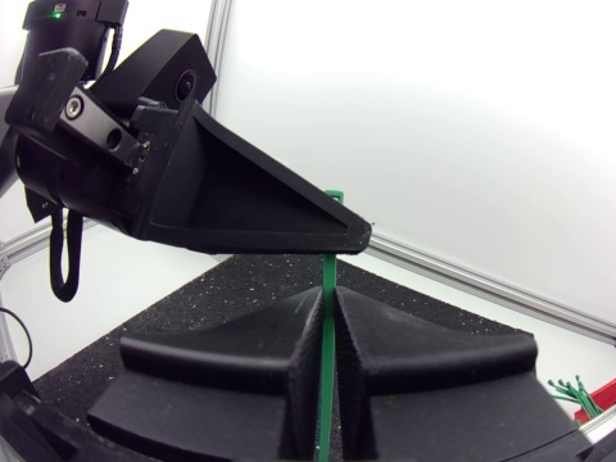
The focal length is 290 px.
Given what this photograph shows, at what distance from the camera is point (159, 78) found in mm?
106

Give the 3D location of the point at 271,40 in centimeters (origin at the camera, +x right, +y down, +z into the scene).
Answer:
(-10.3, -48.2, 62.6)

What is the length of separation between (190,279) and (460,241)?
0.549 metres

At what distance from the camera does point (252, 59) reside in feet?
2.215

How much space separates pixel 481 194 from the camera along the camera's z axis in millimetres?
513

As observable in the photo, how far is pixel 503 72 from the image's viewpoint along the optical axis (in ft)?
1.307

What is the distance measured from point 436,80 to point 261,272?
50.2 cm

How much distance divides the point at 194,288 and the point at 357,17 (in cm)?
62.9

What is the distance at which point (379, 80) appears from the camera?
1.763ft

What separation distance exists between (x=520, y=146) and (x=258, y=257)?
560 mm

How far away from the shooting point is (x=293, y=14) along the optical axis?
0.569 meters

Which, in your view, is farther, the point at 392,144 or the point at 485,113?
the point at 392,144

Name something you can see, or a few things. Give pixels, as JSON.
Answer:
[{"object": "thin green plastic cable tie", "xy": [330, 257]}]

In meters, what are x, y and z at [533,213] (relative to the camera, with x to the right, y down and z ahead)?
(0.454, -0.030, 0.463)

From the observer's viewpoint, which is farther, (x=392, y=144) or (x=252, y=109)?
(x=252, y=109)

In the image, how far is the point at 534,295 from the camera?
49.5 centimetres

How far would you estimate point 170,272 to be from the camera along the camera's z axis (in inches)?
19.47

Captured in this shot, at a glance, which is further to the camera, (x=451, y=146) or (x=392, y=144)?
(x=392, y=144)
